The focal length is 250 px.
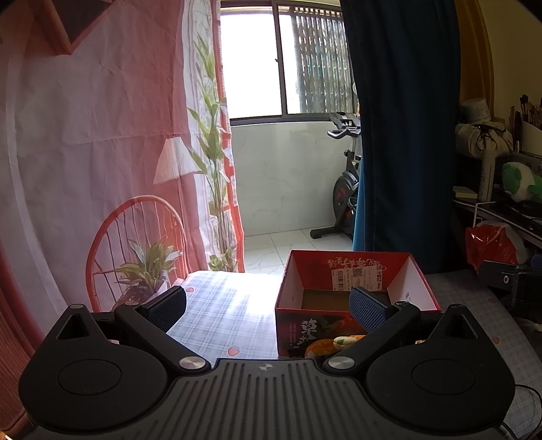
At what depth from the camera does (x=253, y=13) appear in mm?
1709

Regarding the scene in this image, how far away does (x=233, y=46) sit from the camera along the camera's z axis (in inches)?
71.68

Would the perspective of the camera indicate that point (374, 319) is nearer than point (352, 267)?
Yes

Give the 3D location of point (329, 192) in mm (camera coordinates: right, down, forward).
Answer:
(580, -336, 2291)

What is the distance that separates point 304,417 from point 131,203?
582mm

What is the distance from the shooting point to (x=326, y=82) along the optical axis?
2.087 m

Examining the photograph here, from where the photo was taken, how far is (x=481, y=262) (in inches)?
17.71

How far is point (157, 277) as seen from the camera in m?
0.623

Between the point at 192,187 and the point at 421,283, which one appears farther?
the point at 192,187

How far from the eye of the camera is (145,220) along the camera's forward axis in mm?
570

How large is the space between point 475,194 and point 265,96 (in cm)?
193.7

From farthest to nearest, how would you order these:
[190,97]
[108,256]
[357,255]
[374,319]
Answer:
[190,97], [357,255], [108,256], [374,319]

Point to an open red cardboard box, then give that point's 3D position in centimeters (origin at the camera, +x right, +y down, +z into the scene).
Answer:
[352, 271], at (21.4, 10.6, 59.8)

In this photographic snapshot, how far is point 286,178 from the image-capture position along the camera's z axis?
221.0 cm

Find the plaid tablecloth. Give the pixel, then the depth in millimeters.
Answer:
(224,311), 609 millimeters

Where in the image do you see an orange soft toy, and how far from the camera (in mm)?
[322,347], 374 mm

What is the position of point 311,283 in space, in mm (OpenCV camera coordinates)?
(116, 142, 635)

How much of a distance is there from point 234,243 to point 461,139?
3.378ft

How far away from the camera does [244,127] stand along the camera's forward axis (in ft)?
6.599

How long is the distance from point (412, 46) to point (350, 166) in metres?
1.421

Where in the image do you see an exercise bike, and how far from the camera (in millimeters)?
(342,190), 1943 millimeters
